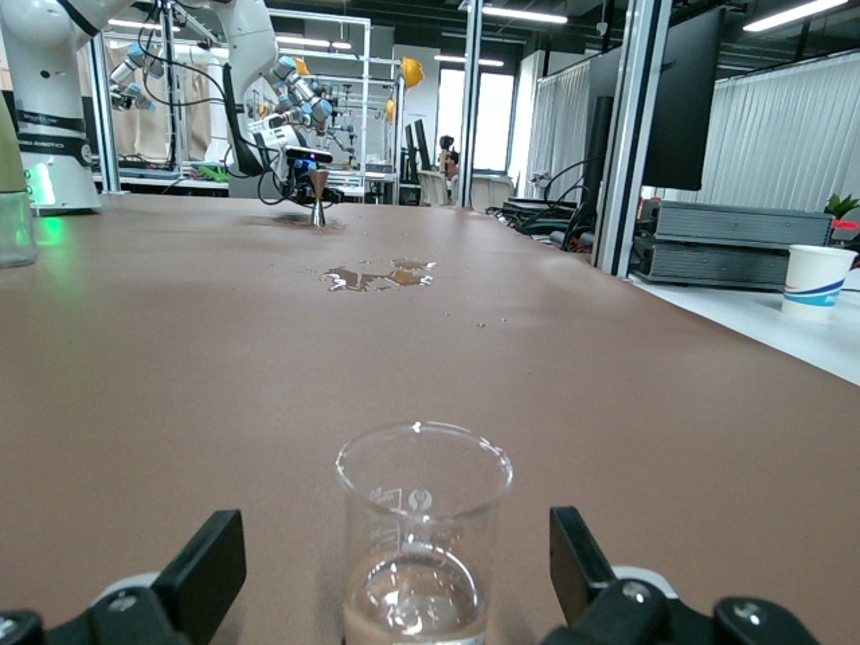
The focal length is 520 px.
Q: I need the distance between the fingertips and the cup located at (425,484). (in mm) Answer in JSON.
A: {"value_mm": 80}
